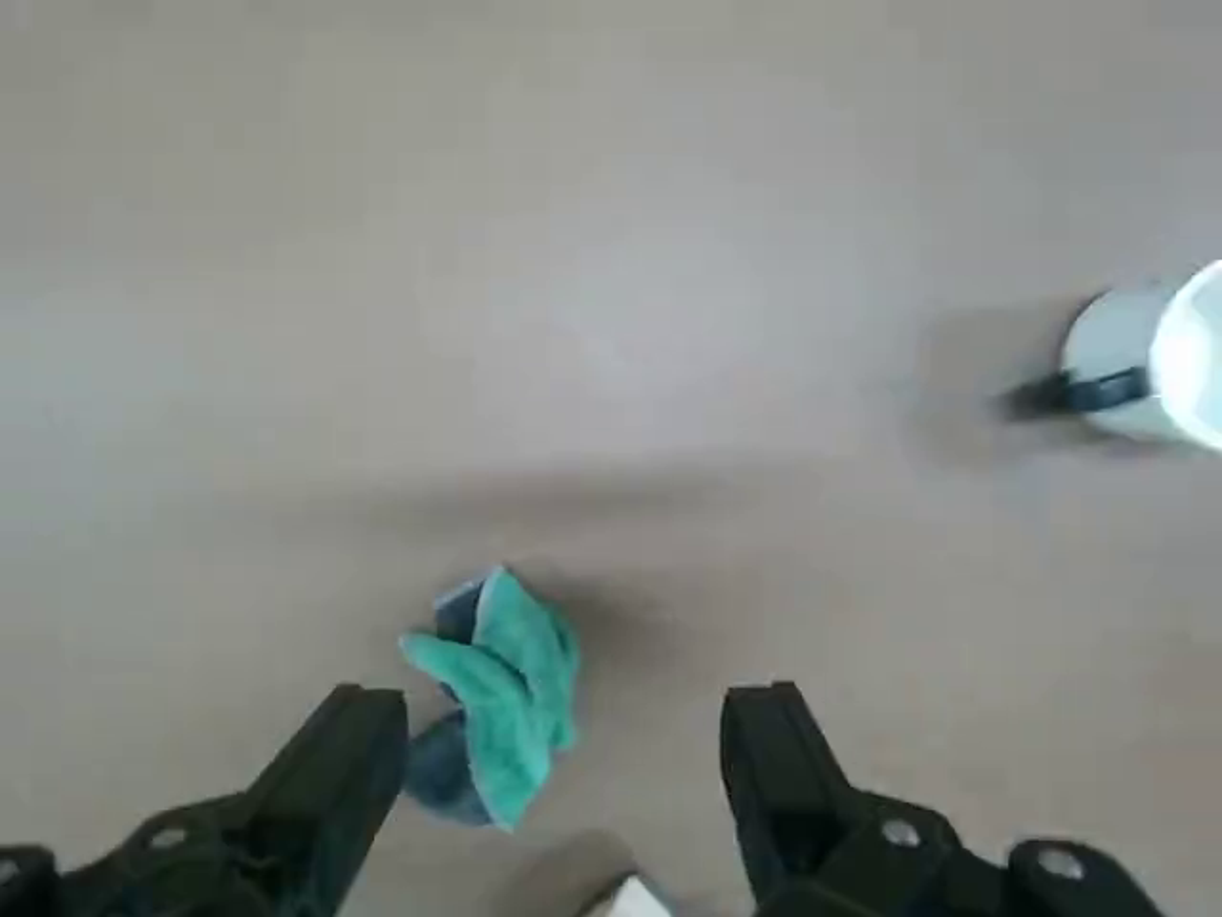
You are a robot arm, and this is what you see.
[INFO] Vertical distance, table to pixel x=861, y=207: 0 cm
